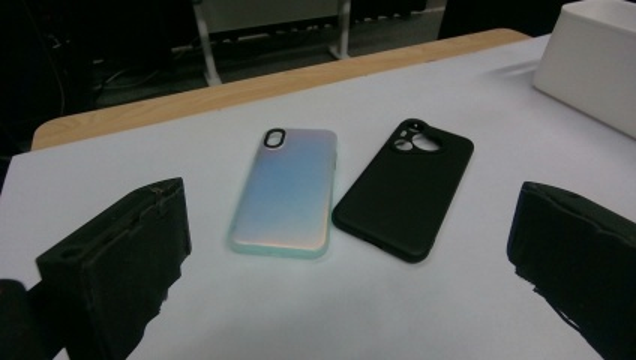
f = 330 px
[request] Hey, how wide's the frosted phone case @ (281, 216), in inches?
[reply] About 2.8 inches.
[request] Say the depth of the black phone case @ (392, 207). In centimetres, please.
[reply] That's 25.8 centimetres.
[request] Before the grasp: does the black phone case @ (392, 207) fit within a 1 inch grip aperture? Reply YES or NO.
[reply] NO
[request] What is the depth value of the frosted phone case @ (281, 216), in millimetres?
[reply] The depth is 251 millimetres.
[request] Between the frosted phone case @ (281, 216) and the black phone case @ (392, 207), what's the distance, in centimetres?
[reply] The distance is about 8.7 centimetres.
